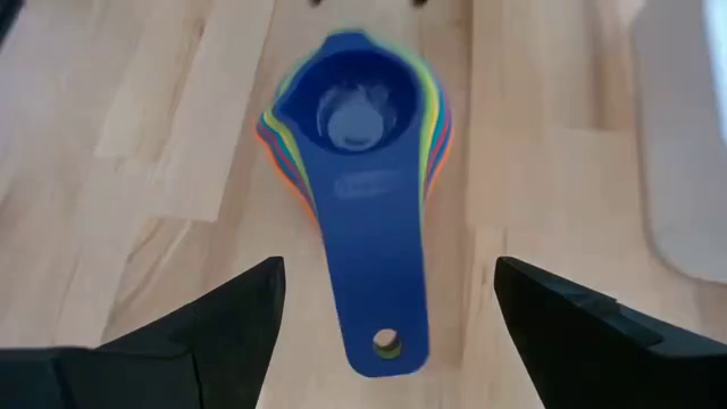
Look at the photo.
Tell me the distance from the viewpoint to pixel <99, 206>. Approx. 21.2 cm
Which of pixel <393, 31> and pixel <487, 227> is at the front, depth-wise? Pixel <487, 227>
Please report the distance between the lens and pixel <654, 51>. Approx. 20.0 cm
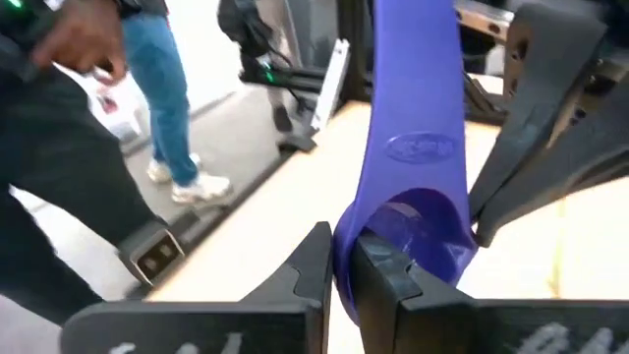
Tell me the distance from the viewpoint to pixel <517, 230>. Approx. 33.1 cm
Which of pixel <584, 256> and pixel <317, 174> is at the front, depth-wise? Pixel <584, 256>
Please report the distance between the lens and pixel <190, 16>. Approx. 203.3 cm
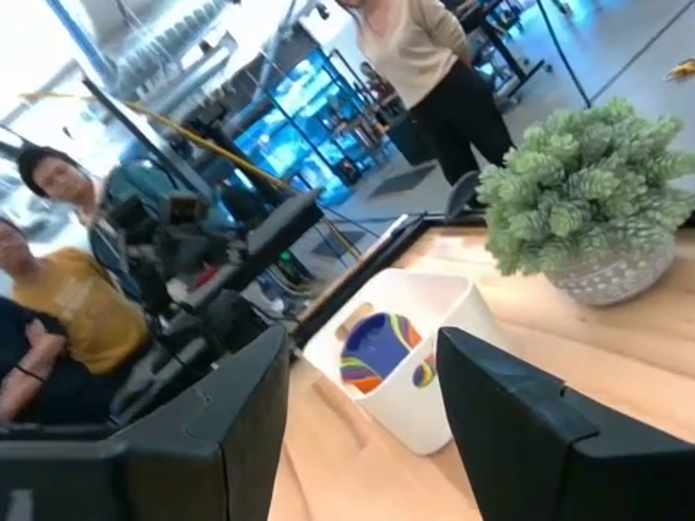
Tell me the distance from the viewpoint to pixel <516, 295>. Approx. 47.6 cm
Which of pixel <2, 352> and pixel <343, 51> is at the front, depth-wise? Pixel <2, 352>
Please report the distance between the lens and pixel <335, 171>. Approx. 538.4 cm
